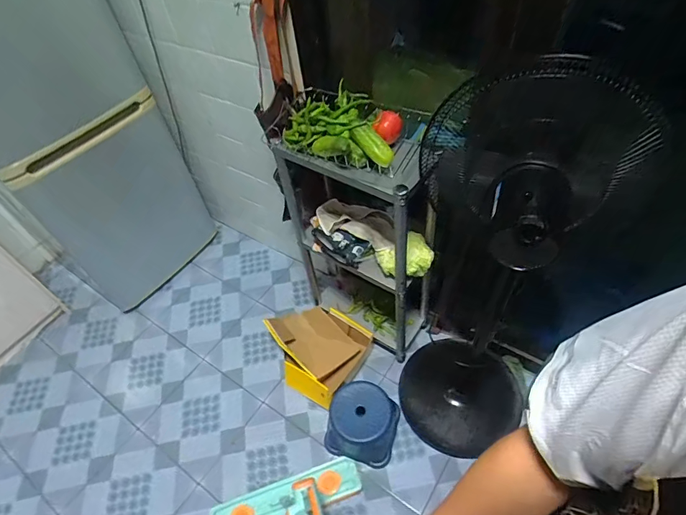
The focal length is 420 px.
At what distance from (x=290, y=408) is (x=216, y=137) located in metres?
0.959

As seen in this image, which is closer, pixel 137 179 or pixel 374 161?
pixel 374 161

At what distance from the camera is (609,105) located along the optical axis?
706 mm

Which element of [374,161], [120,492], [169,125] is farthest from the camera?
[169,125]

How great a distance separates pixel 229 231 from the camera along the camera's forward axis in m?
1.876

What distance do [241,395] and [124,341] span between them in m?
0.528

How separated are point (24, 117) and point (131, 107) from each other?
0.358 m

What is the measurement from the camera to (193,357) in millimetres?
1505

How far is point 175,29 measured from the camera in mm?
1189

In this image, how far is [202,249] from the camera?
6.133 ft

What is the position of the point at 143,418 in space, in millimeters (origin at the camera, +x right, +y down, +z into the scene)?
(-661, 535, 1376)

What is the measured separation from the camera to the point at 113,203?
5.061 feet

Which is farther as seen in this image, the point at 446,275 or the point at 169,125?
the point at 169,125

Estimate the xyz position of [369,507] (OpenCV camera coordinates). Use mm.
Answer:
(74, 704, 1170)

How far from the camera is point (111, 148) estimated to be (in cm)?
145.3

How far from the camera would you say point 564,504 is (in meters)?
0.381

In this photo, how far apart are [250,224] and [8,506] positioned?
1.191m

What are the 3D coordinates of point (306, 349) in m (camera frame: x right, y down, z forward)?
(-0.125, 0.319, 1.433)

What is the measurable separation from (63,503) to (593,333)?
1520 millimetres

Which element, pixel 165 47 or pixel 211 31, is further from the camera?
pixel 165 47

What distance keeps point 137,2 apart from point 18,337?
4.094 ft

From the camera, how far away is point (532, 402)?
364 mm

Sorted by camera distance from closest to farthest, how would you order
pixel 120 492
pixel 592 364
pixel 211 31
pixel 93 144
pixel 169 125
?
pixel 592 364 → pixel 211 31 → pixel 120 492 → pixel 93 144 → pixel 169 125
